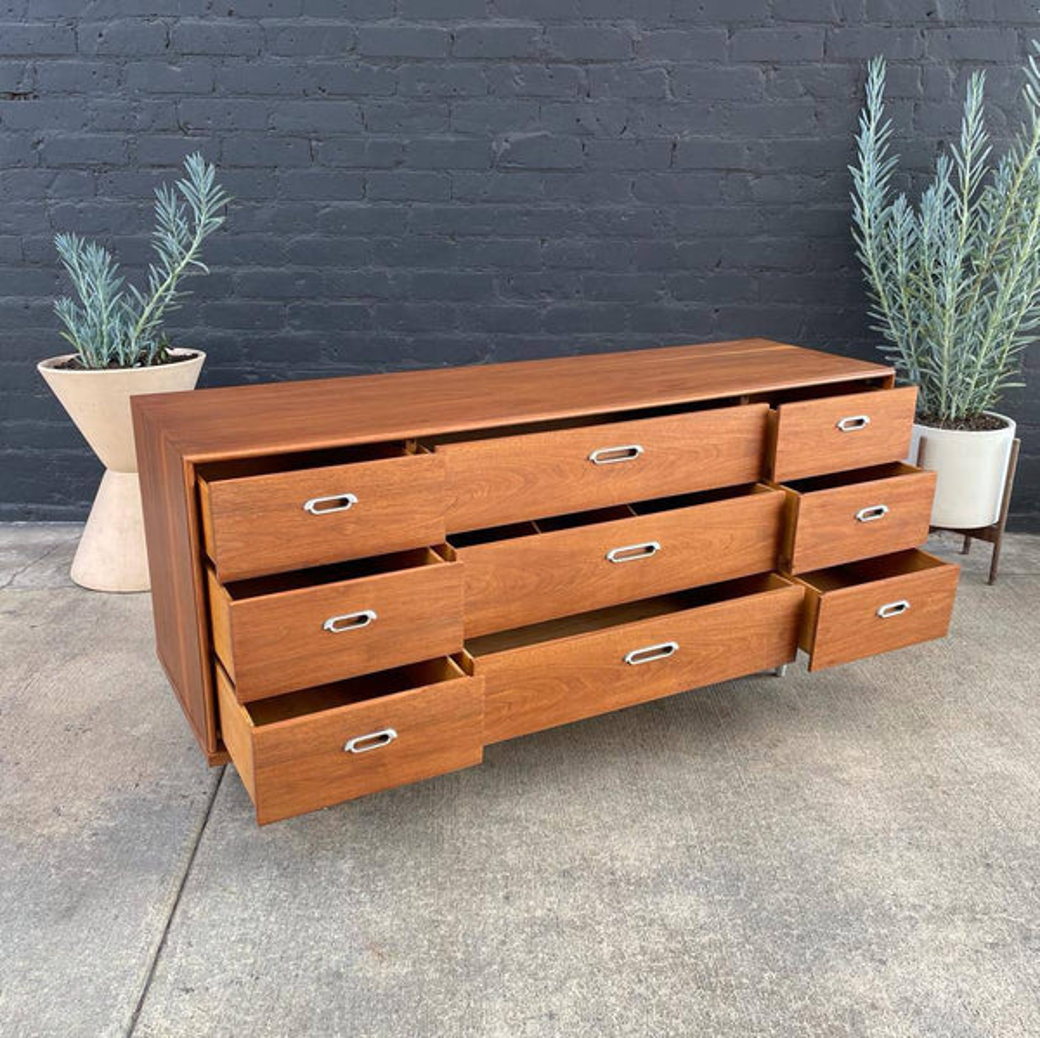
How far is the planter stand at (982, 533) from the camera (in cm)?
263.1
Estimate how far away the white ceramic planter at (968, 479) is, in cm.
256.1
